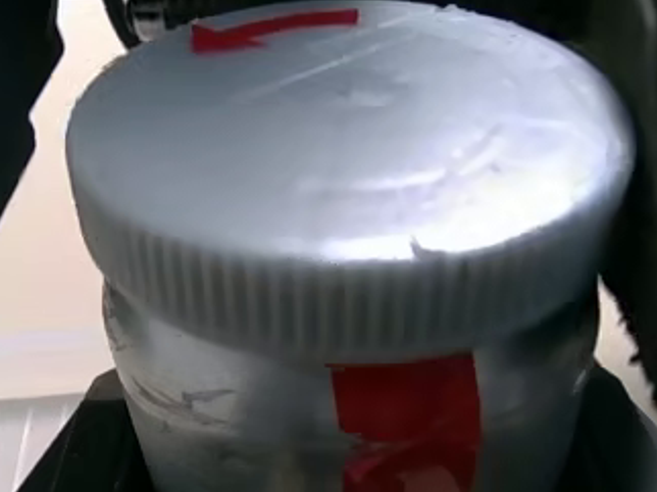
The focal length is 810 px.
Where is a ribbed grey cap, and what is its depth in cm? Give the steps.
Pixel: (386, 186)
Endpoints: (72, 181), (627, 181)
Size in the image = 627 - 72 = 555 px
True size ≈ 5.3 cm
Depth = focal length · true size / size in the image = 810 · 5.3 / 555 = 7.7 cm
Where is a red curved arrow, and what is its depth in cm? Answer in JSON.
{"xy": [245, 37], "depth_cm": 9.7}
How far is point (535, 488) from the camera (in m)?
0.10
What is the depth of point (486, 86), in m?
0.09
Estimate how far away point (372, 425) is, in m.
0.08
